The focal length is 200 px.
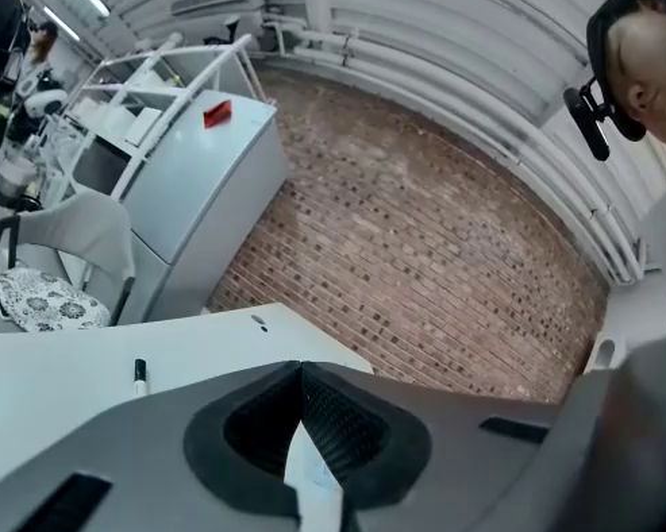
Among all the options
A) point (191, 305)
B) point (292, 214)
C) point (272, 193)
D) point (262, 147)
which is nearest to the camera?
point (262, 147)

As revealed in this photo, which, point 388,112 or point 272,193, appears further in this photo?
point 388,112

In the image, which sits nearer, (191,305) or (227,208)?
(227,208)

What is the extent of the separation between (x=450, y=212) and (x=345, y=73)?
1399 mm

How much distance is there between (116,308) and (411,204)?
65.68 inches

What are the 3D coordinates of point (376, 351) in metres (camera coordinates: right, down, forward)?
(0.288, 0.551, 1.276)

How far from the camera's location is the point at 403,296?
131.1 centimetres

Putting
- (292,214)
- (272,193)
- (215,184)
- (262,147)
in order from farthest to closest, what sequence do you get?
(292,214) → (272,193) → (262,147) → (215,184)

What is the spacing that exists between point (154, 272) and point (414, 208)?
156.0 centimetres

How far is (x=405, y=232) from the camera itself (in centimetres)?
134.9

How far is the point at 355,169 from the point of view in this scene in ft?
4.55

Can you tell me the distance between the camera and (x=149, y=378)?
0.628 ft

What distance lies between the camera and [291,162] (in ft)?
4.57

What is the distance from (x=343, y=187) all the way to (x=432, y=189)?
645 millimetres

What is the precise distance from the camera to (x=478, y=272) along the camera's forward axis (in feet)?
4.37

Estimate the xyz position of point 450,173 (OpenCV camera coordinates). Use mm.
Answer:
(904, -682, 1397)

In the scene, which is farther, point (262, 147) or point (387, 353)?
point (387, 353)

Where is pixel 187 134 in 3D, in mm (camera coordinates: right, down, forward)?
(-707, -671, 747)

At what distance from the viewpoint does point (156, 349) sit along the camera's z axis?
0.806 feet

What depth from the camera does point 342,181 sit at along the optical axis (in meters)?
1.38

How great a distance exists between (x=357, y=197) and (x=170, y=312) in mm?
1366

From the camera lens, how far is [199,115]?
75.6 cm

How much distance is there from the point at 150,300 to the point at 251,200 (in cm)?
74.9
